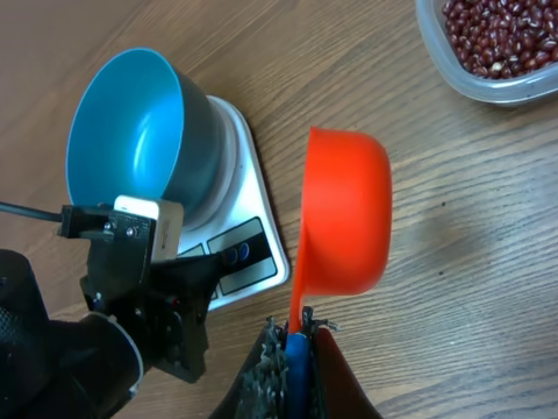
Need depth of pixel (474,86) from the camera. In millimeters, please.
205 mm.
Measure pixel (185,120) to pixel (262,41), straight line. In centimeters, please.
16.2 cm.
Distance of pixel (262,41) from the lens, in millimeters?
400 mm.
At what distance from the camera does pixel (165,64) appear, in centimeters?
32.3 cm.
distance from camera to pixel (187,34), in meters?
0.471 m.
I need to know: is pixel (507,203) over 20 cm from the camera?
Yes.
